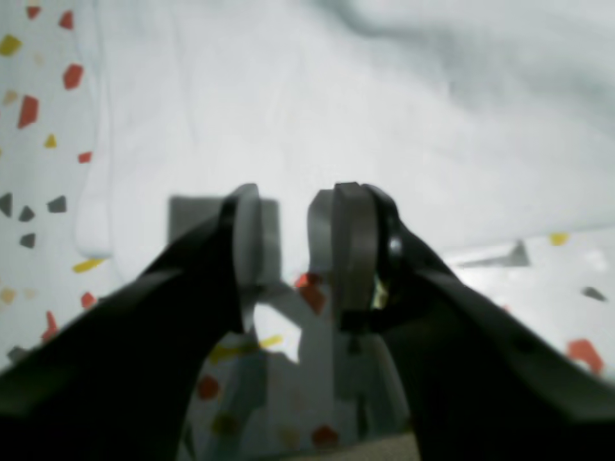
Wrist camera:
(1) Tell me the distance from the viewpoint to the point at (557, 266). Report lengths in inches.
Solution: 4.9 in.
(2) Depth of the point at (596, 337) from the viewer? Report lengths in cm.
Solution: It's 12.1 cm away.
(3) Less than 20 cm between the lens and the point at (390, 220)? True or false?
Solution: True
